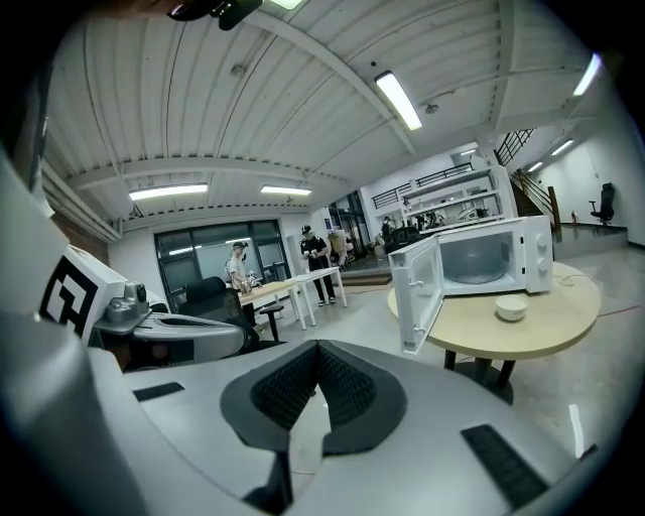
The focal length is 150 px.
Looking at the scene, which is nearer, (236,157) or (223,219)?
(236,157)

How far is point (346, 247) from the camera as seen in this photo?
5778 millimetres

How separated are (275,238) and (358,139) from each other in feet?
12.016

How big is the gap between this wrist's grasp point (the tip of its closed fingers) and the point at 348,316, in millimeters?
2390

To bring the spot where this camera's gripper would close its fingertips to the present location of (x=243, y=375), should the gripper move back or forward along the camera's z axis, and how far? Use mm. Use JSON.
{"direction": "back", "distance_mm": 51}

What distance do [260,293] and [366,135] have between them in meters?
3.178

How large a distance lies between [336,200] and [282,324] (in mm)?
3872

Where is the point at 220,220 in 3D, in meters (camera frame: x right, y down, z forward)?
(-2.659, -1.234, 3.630)

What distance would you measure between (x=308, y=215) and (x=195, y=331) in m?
5.703

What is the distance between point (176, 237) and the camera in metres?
2.978

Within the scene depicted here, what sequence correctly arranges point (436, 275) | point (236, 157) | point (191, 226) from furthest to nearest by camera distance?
point (191, 226), point (236, 157), point (436, 275)

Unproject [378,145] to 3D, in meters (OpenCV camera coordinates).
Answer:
(1.227, -2.461, 2.534)

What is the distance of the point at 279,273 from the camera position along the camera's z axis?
4.898 meters

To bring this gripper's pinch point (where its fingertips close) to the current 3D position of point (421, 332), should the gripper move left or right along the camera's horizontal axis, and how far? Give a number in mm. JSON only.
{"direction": "right", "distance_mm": 257}

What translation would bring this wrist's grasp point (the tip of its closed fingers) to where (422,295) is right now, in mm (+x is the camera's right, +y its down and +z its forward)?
(285, 27, 250)

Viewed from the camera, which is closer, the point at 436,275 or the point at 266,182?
the point at 436,275

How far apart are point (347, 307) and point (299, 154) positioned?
294.8cm

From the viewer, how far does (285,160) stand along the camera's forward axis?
8.216 feet

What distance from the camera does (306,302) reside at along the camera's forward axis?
2.285 m

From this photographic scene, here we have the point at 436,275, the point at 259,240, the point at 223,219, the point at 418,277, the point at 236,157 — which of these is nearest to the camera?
the point at 418,277

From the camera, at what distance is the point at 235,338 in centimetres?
13.4

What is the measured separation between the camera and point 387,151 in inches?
110.04

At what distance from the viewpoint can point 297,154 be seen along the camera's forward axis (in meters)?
2.423

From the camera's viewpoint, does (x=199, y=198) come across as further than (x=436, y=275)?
Yes

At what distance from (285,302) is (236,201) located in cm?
299.7

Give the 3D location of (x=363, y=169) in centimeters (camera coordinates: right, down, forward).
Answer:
(117.0, -250.7, 351.9)

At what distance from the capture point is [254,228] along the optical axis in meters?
4.462
